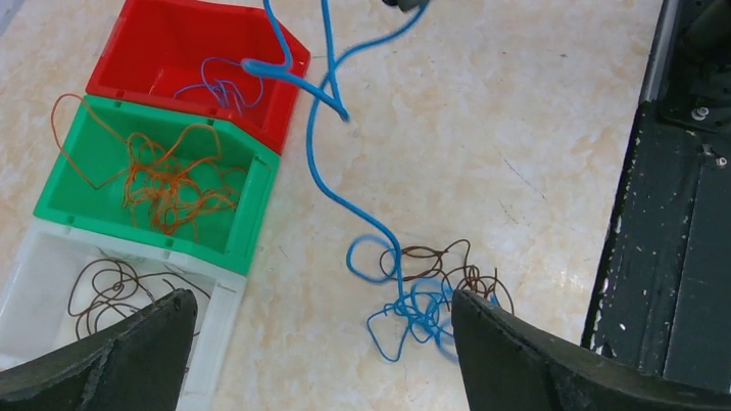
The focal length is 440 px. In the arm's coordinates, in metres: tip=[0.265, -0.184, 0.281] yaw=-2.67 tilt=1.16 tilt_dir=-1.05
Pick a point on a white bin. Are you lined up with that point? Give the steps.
White bin: at (30, 326)
Spot straight below the gripper: (355, 350)
Offset right in the picture ≈ -0.278 m
Offset up in the picture ≈ 0.016 m
Picture right, in the arm's axes = (cos(yaw), sin(yaw)) = (cos(-2.67), sin(-2.67)) = (-0.891, -0.454)
Picture up, in the arm's axes = (-sin(yaw), cos(yaw)) = (0.454, -0.891)
Move = offset right × picture right + offset up × picture up = -0.278 × (-0.891, -0.454) + 0.016 × (0.454, -0.891) = (0.255, 0.112) m
Target = tip + move = (0.265, -0.184) + (0.255, 0.112) = (0.520, -0.072) m
Distance to move = √(0.255² + 0.112²) = 0.279 m
Lined up (within 0.02 m)? 0.279 ≥ 0.02, so no
